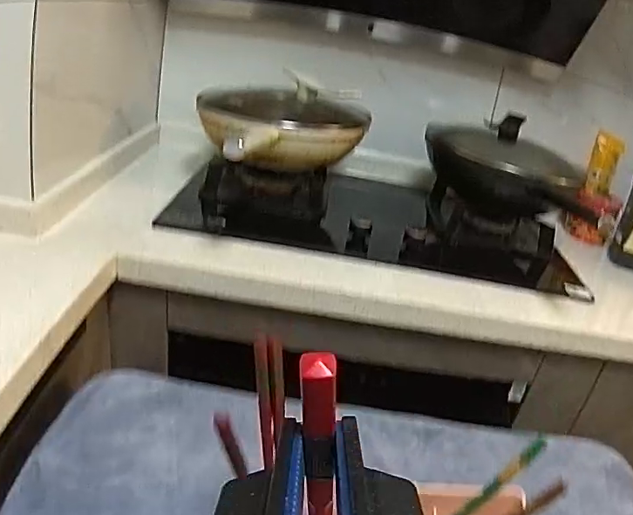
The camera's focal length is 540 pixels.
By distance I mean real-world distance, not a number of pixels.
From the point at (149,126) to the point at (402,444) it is 95.6 cm.
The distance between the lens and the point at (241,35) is 116.3 cm.
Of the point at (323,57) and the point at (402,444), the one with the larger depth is the point at (323,57).
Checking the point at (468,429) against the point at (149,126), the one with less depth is the point at (468,429).
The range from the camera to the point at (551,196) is 79.5 cm.
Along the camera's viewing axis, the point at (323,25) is 110.7 cm out.
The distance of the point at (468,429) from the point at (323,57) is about 89.2 cm.
